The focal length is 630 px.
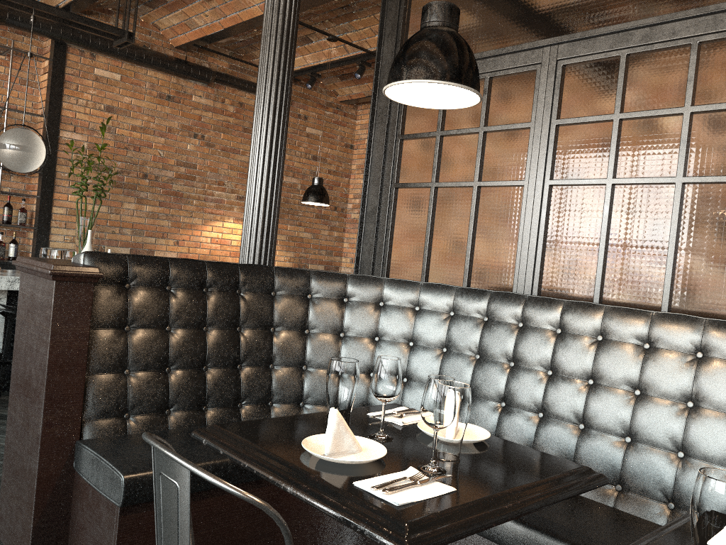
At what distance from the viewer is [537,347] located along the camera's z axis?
2610 mm

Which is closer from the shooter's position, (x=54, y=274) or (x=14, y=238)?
(x=54, y=274)

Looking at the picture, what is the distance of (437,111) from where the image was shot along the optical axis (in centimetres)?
374

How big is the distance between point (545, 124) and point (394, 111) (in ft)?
3.61

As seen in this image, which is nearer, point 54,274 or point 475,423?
point 54,274

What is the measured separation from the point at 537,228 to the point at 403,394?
107 centimetres

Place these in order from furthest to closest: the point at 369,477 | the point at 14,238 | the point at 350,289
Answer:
the point at 14,238 → the point at 350,289 → the point at 369,477

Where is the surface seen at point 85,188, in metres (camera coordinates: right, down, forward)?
(-2.86, -0.87, 6.48)

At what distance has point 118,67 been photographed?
22.5ft

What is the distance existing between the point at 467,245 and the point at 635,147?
1.01 metres

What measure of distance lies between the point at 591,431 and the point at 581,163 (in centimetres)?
133

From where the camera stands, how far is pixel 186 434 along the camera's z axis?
2547 mm

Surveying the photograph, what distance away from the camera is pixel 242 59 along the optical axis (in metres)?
7.88

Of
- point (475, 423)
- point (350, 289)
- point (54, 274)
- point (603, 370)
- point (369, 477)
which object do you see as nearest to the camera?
point (369, 477)

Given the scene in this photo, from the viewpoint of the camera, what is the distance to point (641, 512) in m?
2.17

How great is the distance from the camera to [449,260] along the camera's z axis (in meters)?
3.60

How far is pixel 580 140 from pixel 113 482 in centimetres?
251

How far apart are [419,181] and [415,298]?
1.01 m

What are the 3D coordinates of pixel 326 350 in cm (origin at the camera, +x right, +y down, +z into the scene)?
(-18, 38, 306)

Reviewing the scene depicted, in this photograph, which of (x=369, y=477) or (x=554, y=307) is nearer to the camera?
(x=369, y=477)

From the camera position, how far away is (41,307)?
236 centimetres

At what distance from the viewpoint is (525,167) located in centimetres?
327

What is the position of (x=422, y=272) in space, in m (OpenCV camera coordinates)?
(0.35, 0.00, 3.72)
